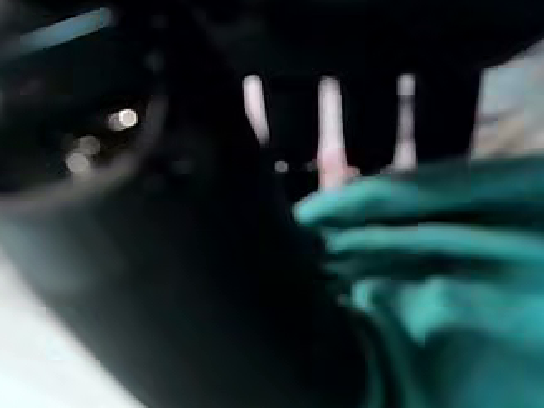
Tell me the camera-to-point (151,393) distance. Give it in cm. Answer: around 7.4 centimetres
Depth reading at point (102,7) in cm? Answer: around 6.2 centimetres
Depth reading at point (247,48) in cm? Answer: around 7.4 centimetres
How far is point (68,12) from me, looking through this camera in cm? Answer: around 6.2 centimetres
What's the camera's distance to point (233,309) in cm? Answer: around 6.7 centimetres
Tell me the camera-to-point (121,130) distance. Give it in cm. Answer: around 6.2 centimetres
